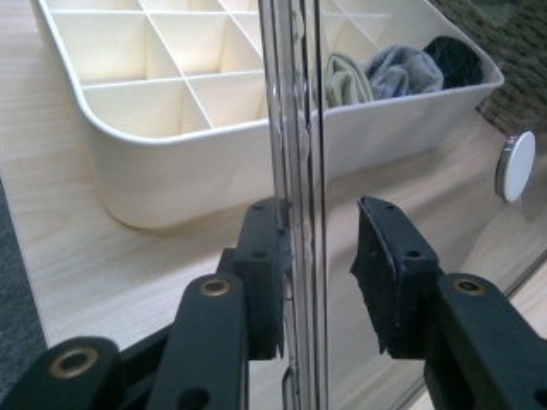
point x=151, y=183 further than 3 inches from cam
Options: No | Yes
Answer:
Yes
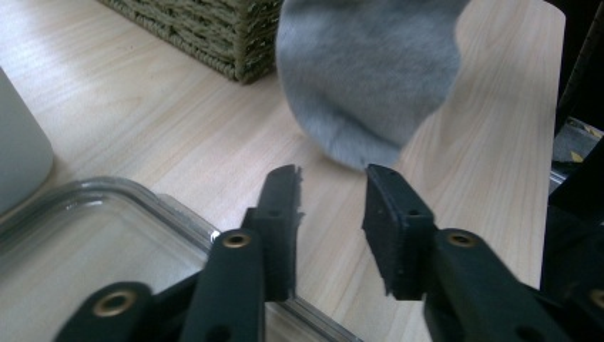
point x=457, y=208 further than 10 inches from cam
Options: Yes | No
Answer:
No
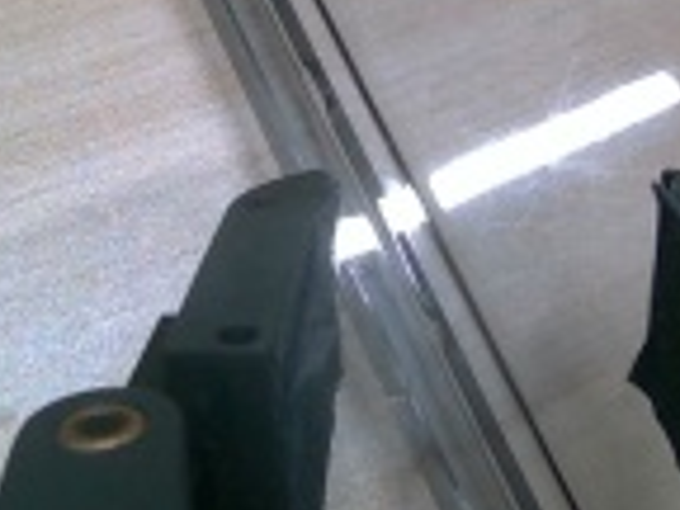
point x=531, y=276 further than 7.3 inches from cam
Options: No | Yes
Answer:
No
